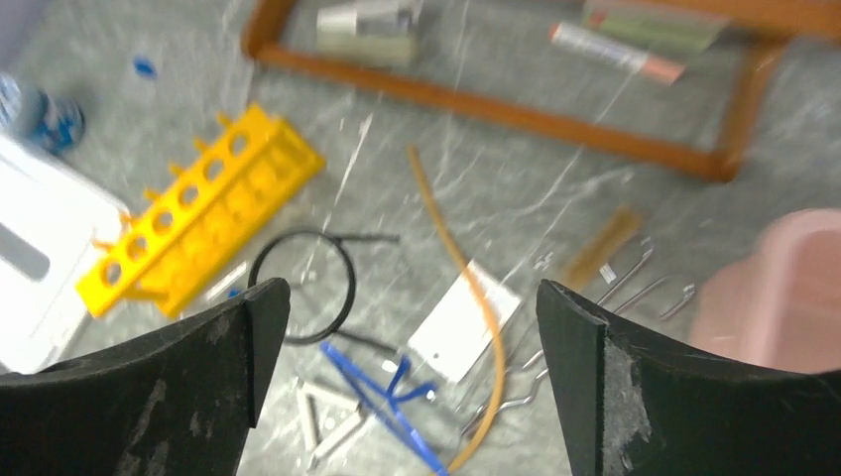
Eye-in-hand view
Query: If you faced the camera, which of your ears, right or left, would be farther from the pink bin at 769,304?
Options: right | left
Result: right
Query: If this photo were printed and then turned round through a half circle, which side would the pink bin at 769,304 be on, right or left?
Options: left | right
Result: left
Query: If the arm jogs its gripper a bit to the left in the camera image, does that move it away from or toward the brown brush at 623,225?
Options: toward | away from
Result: away from
